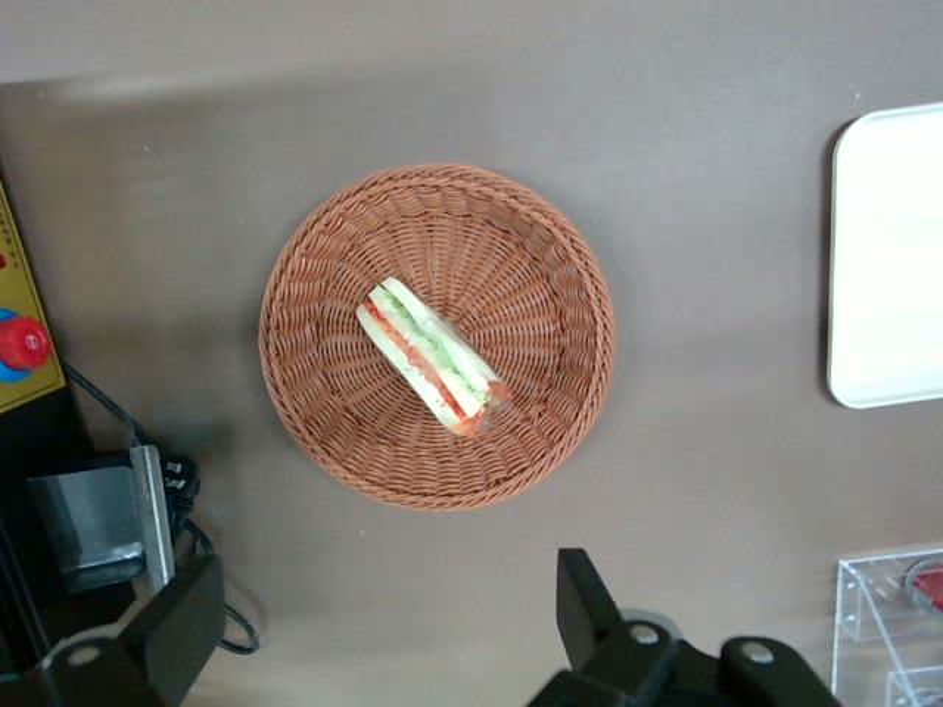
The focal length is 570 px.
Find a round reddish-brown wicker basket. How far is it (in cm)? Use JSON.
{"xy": [317, 252], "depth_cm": 46.7}
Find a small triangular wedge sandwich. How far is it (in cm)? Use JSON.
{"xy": [433, 358], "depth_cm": 43.4}
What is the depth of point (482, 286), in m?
0.499
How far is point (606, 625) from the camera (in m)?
0.113
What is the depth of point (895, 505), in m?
0.584
